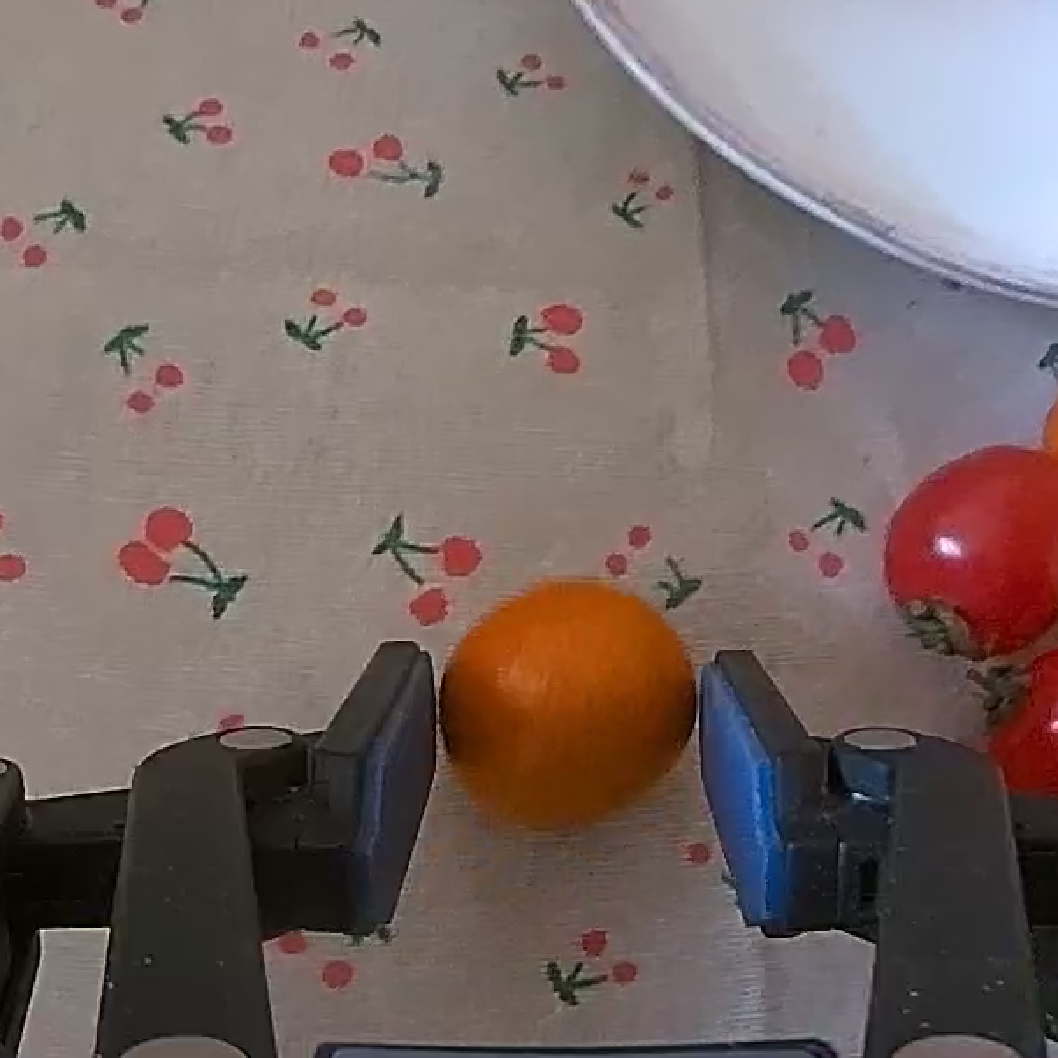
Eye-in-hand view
Does the cherry-print cloth near (30, 225) come after or before the image centre in a left-to-right scan? Answer: before
Looking through the camera, which side of the red tomato near (986, 542) does the mandarin near (566, 700) sit on, right or left? Answer: left
If the photo were rotated 180 degrees, would the red tomato near (986, 542) be to the right or left of the mandarin near (566, 700)? Answer: left
